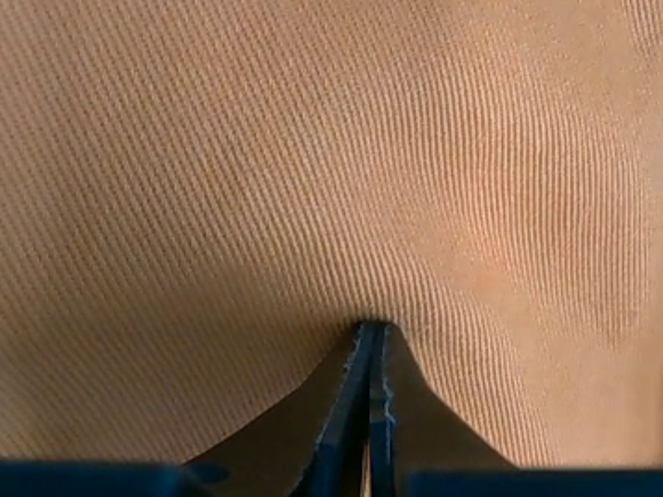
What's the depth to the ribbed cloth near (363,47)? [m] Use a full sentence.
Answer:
The ribbed cloth near (363,47) sits 0.133m from the camera.
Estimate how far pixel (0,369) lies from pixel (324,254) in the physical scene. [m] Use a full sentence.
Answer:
The distance from pixel (324,254) to pixel (0,369) is 0.058m.
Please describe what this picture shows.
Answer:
The picture shows a close-up of a tan, finely ribbed surface resembling fabric, with the dark, pointed form of a gripper at the bottom.
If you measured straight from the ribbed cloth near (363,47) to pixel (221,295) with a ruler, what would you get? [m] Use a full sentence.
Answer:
The distance of the ribbed cloth near (363,47) from pixel (221,295) is about 0.052m.
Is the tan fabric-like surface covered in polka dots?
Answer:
No, the surface has a pattern of fine ribbed lines rather than polka dots.
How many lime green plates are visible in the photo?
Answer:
There are zero lime green plates visible in the photo.
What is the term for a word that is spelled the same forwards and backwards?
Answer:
Such a word is called a palindrome.
